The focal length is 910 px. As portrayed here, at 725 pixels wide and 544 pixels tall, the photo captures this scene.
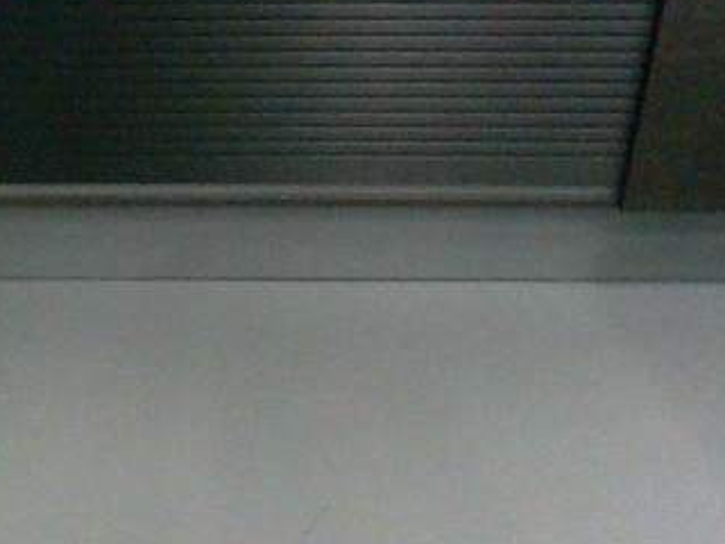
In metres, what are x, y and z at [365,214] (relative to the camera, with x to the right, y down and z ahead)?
(0.003, -0.091, 1.520)

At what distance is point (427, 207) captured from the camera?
1.481m

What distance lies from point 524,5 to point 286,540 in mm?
832

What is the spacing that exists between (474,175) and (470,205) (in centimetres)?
5.0

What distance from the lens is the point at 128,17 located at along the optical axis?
4.329 ft

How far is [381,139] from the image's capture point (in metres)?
1.414

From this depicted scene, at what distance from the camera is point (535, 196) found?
146.8 centimetres

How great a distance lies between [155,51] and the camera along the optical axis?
133.9 cm

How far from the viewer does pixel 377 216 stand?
1.524 meters

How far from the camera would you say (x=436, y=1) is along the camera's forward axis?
1354mm

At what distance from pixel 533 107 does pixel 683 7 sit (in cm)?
23.2

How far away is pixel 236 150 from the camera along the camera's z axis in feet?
4.597

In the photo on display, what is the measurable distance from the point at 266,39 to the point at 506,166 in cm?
40.7

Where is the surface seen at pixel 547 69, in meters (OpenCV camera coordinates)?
(0.261, -0.288, 1.405)

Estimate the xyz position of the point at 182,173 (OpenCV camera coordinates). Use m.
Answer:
(-0.277, -0.151, 1.406)

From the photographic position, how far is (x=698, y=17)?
139.6cm
